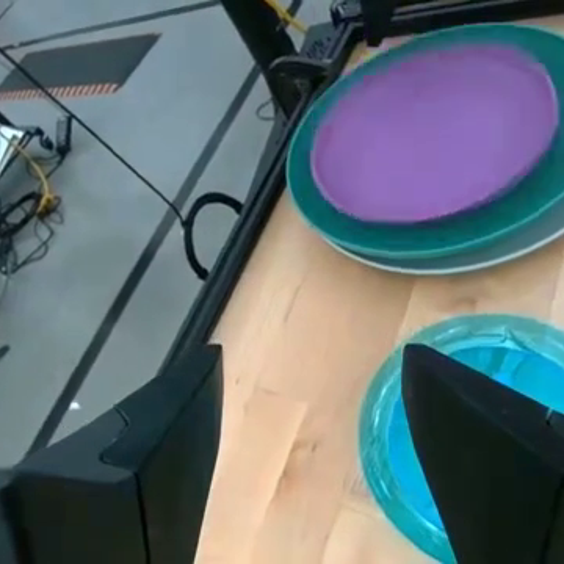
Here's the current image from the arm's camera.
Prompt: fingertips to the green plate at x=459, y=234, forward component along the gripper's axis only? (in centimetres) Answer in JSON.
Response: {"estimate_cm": 24}

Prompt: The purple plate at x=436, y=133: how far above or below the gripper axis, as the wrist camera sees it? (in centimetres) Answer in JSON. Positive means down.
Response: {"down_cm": -3}

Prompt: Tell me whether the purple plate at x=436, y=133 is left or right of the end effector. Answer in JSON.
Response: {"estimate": "right"}

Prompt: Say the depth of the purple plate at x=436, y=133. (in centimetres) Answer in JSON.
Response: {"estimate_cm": 40}

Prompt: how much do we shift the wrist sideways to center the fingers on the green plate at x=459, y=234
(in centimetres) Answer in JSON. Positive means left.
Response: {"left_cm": -12}

